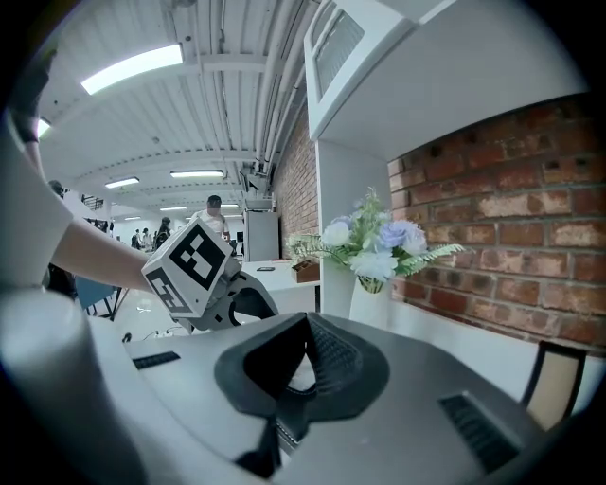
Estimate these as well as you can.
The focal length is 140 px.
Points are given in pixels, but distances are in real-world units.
Between the spot at (315, 183) and the spot at (399, 314), the distance is 95.6 centimetres.
In camera coordinates, the spot at (347, 148) has a depth of 31.7 centimetres.
The spot at (399, 314) is at a depth of 34.3 centimetres.
Given the spot at (401, 235) and the spot at (198, 169), the farther one from the lens is the spot at (198, 169).
The spot at (401, 235) lies at a distance from the spot at (198, 169) of about 381.1 centimetres.
The z-distance from the camera to the spot at (380, 289) is 21.8 centimetres.
